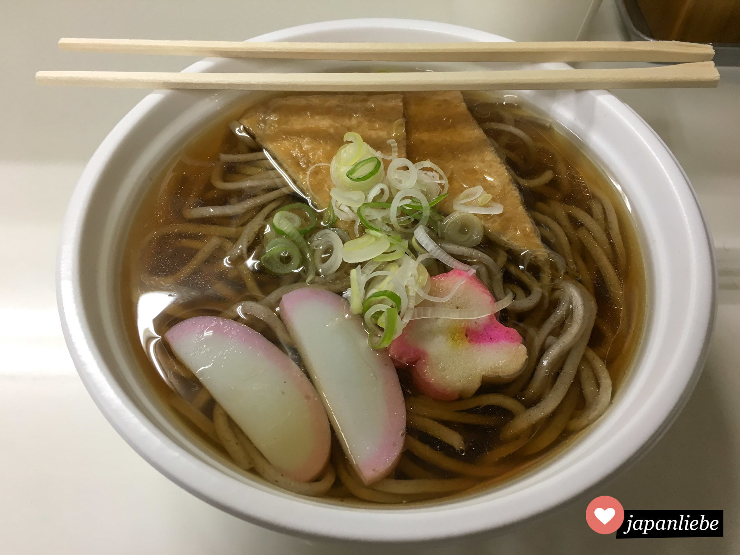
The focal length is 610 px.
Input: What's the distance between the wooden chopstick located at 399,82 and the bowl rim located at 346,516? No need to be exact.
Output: Approximately 5 inches.
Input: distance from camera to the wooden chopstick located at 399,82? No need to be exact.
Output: Approximately 8 inches.
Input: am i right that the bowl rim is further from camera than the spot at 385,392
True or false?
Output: False.
